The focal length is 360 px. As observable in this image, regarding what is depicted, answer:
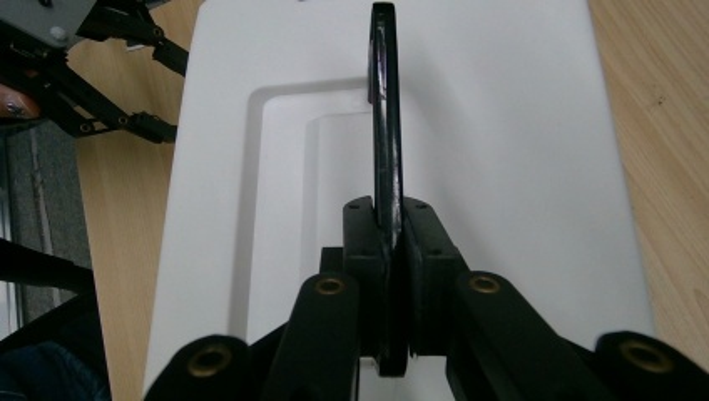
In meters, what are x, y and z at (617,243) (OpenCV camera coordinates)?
(0.080, 0.013, 0.108)

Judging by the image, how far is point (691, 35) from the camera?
27.3cm

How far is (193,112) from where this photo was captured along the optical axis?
0.172 metres

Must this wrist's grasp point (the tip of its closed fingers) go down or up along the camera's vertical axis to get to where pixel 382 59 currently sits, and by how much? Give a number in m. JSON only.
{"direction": "up", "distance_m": 0.045}

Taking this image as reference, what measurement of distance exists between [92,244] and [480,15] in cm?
34.9

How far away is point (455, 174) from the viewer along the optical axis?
0.135 meters

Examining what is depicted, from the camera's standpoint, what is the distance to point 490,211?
12.6cm

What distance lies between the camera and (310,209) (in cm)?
15.5

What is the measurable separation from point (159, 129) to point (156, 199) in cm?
9.1

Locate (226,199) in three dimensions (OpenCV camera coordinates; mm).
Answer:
(-56, -1, 160)

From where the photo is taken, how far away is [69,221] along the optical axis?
110.7 cm

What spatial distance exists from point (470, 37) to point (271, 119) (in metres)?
0.096

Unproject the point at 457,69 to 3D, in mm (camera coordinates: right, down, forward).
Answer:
(45, -57, 155)

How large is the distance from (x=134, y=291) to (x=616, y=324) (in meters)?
0.327

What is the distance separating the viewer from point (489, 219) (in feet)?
0.409

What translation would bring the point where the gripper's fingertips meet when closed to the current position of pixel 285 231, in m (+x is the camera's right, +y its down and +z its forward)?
(-0.038, 0.005, 0.044)

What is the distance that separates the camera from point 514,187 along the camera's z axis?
0.126 m

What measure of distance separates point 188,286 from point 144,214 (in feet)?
0.662

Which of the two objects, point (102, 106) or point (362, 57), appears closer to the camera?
point (362, 57)

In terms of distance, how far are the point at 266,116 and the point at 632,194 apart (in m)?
0.254

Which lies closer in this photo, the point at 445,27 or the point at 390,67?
the point at 390,67

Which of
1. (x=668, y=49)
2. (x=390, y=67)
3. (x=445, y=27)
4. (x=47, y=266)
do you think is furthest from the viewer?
(x=47, y=266)

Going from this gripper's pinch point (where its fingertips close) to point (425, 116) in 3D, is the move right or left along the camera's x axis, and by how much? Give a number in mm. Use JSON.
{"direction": "right", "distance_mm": 21}

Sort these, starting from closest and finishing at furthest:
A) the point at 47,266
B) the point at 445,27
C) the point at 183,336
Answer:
the point at 183,336 → the point at 445,27 → the point at 47,266

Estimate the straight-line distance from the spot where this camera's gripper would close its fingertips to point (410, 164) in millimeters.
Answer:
40

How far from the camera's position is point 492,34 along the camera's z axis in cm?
15.6

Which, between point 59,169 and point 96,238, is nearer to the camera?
point 96,238
